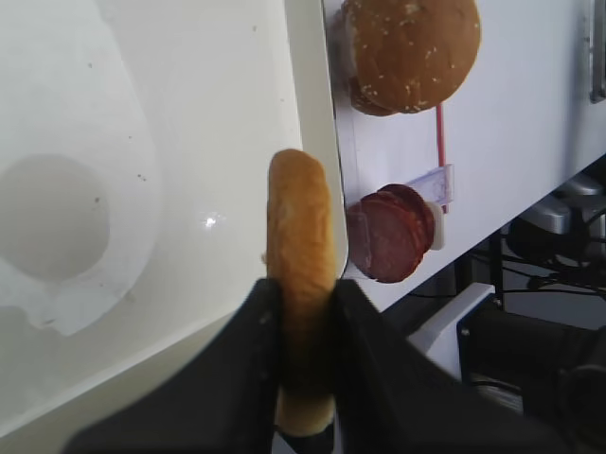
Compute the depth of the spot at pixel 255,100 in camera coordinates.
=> 284 millimeters
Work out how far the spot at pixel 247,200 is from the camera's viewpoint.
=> 287 millimeters
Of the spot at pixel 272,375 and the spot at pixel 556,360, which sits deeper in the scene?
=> the spot at pixel 556,360
